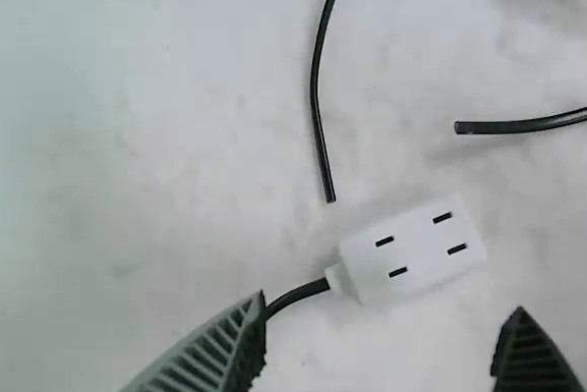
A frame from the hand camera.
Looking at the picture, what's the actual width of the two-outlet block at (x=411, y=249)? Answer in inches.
1.1 in.

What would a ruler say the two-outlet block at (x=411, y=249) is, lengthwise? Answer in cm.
5.6 cm.

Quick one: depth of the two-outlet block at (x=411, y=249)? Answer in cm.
16.2 cm.

